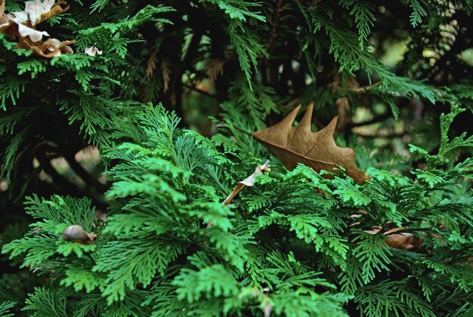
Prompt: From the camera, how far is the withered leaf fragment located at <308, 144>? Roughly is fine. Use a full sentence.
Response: From the viewpoint of this photo, the withered leaf fragment located at <308, 144> is 52 centimeters away.

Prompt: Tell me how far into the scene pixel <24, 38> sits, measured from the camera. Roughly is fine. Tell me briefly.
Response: In camera coordinates, pixel <24, 38> has a depth of 45 centimeters.

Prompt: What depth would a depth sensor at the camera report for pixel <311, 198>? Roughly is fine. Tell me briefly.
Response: Pixel <311, 198> has a depth from the camera of 49 centimeters.

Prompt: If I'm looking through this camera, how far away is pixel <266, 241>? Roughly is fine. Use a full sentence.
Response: Relative to the camera, pixel <266, 241> sits at a depth of 48 centimeters.

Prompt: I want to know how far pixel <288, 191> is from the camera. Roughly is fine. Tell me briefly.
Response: Pixel <288, 191> has a depth from the camera of 47 centimeters.

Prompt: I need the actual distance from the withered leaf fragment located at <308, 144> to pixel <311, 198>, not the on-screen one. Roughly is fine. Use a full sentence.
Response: In the real scene, the withered leaf fragment located at <308, 144> and pixel <311, 198> are separated by 6 centimeters, point to point.

